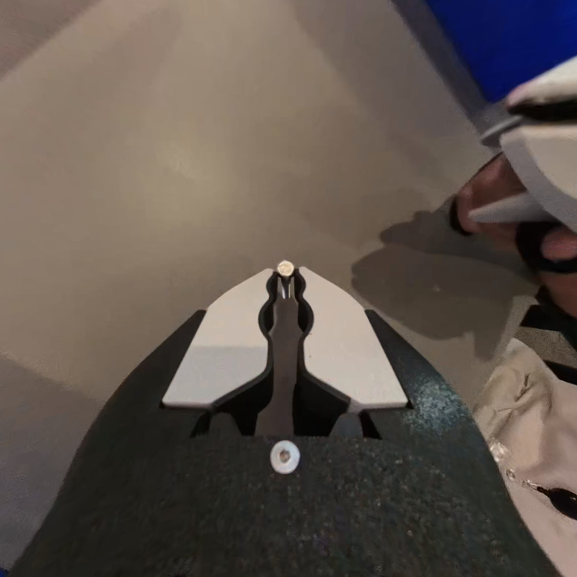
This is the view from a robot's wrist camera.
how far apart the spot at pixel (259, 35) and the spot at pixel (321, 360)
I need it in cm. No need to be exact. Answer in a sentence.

As the crow flies, the spot at pixel (259, 35) to the spot at pixel (321, 360) is 22cm.

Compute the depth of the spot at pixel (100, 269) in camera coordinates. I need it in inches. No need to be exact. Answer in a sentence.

The spot at pixel (100, 269) sits 6in from the camera.

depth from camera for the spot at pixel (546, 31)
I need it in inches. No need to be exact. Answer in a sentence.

Looking through the camera, the spot at pixel (546, 31) is about 7in away.

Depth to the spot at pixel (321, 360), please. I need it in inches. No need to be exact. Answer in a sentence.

The spot at pixel (321, 360) has a depth from the camera of 3in.

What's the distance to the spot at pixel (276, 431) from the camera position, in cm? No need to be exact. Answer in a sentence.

The camera sees the spot at pixel (276, 431) at a depth of 18cm.

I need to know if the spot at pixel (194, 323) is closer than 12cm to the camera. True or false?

true

